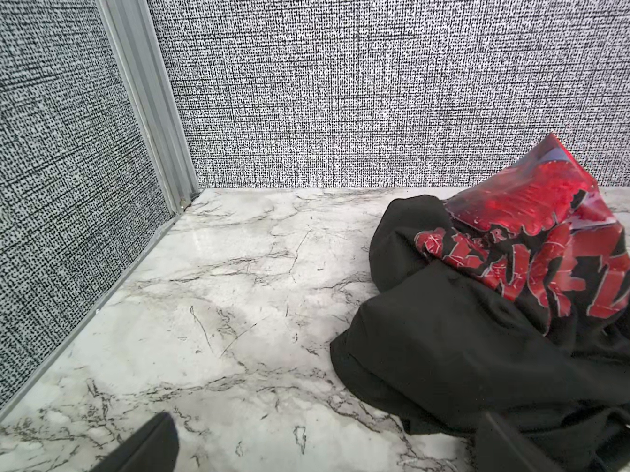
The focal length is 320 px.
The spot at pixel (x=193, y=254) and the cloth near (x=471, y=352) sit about 30 centimeters from each other.
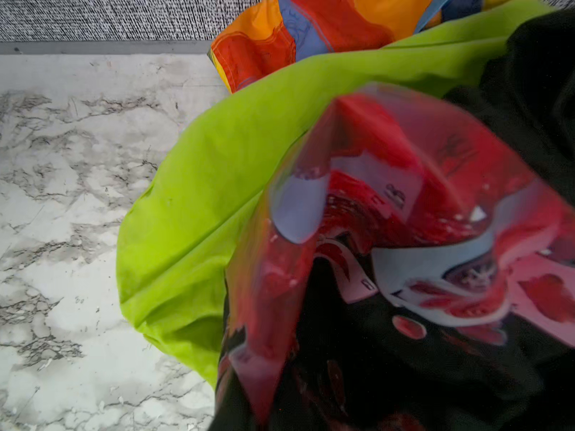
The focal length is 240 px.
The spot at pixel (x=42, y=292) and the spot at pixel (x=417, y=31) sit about 41 centimeters from each other.
